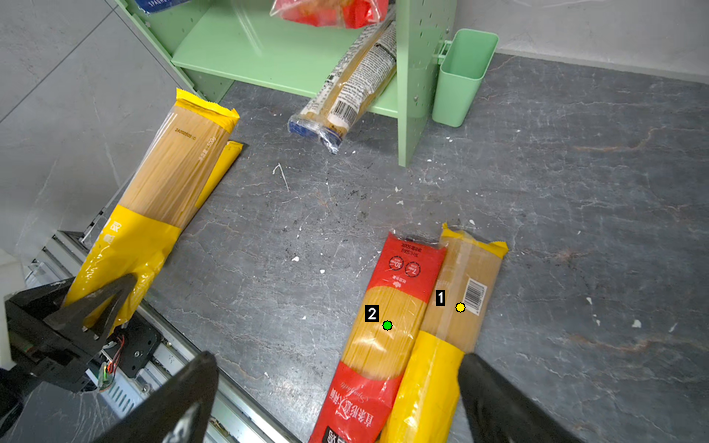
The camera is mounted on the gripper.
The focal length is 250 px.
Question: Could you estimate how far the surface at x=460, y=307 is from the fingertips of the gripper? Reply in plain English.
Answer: That's about 272 mm.

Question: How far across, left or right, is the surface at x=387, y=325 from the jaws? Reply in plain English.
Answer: Close to 59 mm right.

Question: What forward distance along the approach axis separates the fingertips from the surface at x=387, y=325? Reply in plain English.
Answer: 172 mm ahead.

